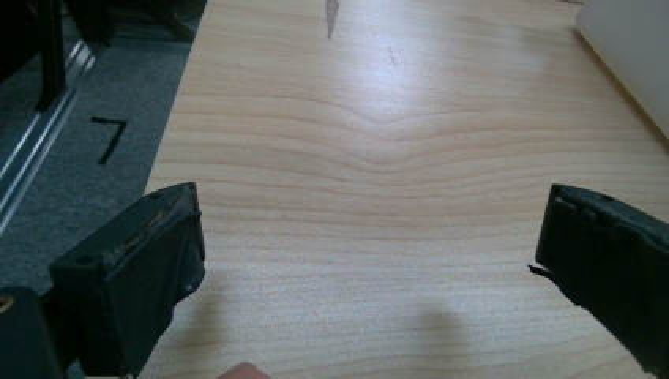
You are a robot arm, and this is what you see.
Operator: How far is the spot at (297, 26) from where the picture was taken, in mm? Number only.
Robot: 185
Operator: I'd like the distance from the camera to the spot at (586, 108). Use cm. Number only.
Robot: 18.2
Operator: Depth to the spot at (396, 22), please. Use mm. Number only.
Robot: 203
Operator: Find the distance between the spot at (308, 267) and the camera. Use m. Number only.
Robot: 0.109
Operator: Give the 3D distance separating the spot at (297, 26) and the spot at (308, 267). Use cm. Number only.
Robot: 13.7
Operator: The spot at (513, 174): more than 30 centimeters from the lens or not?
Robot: No.
